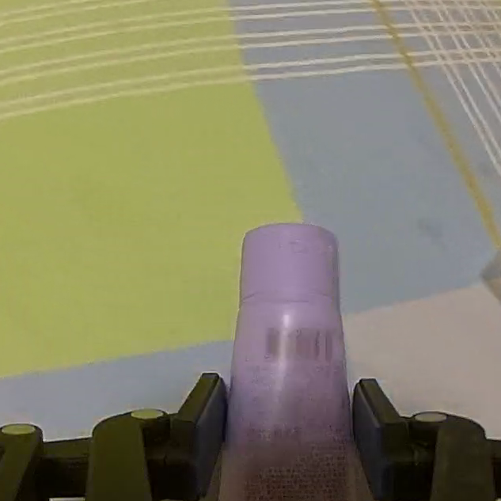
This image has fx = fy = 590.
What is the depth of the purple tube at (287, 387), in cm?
14.3
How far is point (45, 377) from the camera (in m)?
0.158
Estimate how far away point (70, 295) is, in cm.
17.0
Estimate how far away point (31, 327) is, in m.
0.163
